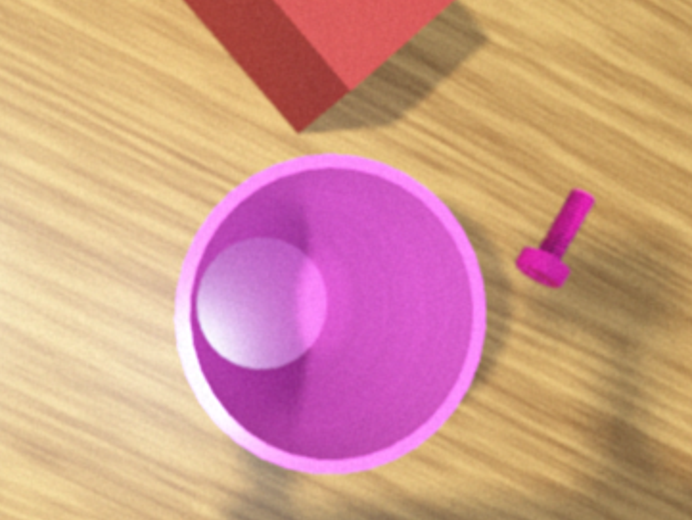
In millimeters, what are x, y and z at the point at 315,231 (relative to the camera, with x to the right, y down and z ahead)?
(-10, -9, 278)

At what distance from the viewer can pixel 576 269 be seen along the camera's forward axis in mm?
340

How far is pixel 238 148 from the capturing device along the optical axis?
30.8 cm

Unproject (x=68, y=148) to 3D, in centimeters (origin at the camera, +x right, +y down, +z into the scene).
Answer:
(-9.6, -3.8, 29.3)

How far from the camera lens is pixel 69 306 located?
0.291 m

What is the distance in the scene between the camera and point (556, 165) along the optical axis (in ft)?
1.113

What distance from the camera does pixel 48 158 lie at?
0.291 metres

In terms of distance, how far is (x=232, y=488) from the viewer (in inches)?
11.98

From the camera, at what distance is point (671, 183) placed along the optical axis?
352mm

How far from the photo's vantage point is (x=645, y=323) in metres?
0.347

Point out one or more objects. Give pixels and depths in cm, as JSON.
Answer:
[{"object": "bolt", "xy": [554, 242], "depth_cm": 32.4}, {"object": "cup", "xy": [330, 313], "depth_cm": 30.5}]
